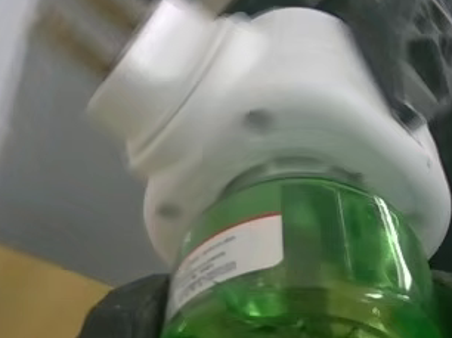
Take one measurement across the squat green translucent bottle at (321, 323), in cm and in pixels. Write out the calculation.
Physical size: about 3.5 cm
Edge pixels: (166, 323), (436, 323)
Size in the image = 436 - 166 = 270 px
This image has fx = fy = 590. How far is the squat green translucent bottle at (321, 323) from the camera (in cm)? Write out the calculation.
Depth = focal length * physical size / size in the image = 590 * 3.5 / 270 = 7.6 cm
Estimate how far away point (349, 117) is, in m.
0.095
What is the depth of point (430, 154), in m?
0.106
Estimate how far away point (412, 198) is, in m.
0.103
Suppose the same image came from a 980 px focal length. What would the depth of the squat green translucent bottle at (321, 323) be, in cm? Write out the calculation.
Depth = focal length * physical size / size in the image = 980 * 3.5 / 270 = 12.7 cm
